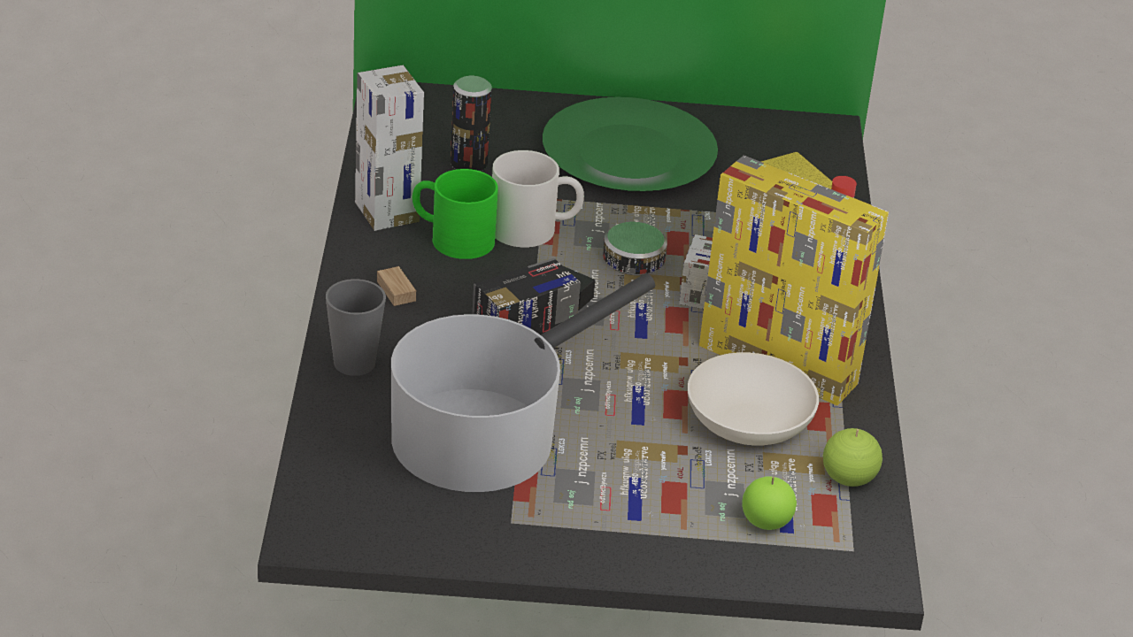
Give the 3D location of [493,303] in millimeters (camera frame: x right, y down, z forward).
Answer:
(-92, -18, 2915)

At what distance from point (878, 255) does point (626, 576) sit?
52.0 centimetres

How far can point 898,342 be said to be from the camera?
14.048ft

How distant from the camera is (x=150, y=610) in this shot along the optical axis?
358.7 cm

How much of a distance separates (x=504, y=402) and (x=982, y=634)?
45.51 inches

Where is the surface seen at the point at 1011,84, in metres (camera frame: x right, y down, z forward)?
(0.974, -0.512, 5.082)

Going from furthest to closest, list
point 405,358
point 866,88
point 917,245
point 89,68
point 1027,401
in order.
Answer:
1. point 89,68
2. point 917,245
3. point 1027,401
4. point 866,88
5. point 405,358

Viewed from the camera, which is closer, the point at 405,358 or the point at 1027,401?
the point at 405,358

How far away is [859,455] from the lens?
2.747 meters

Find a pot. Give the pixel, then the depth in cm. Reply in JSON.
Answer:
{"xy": [483, 384], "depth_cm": 287.9}

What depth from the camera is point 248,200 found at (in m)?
4.516

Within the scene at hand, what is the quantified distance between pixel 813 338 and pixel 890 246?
1696 millimetres

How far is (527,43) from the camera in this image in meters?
3.437

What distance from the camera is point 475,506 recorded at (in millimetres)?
2713

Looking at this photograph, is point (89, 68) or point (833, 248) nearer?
point (833, 248)

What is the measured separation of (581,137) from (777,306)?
59.9cm

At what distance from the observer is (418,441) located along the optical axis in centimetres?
271.4

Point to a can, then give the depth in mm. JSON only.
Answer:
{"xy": [635, 248], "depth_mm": 3104}

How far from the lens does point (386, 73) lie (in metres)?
3.090
